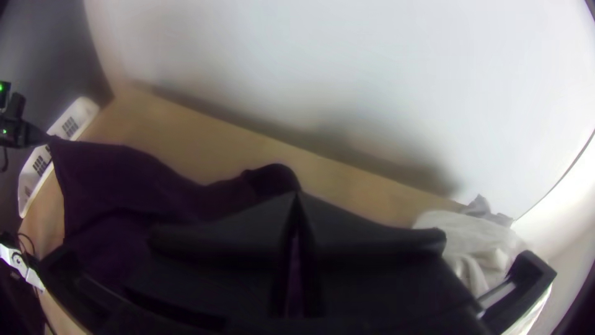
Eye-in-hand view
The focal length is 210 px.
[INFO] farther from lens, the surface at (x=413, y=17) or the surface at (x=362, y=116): The surface at (x=362, y=116).
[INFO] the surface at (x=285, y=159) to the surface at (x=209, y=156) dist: 6.2 inches.
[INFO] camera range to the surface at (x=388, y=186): 15.1 inches.
